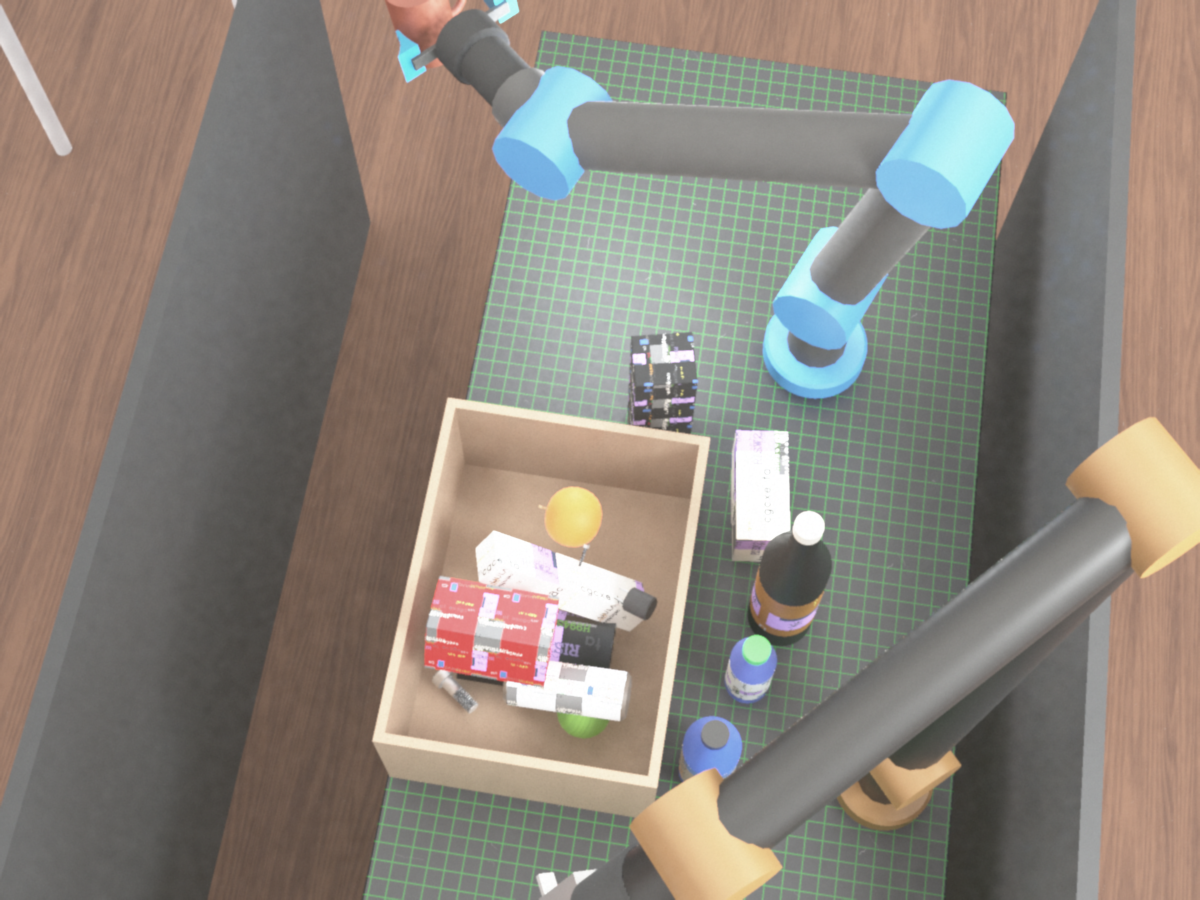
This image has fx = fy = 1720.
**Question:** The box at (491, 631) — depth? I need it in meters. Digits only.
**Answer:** 1.81

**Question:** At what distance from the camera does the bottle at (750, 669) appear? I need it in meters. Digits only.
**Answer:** 1.89

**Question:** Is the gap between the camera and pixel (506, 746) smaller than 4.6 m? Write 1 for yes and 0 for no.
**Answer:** 1

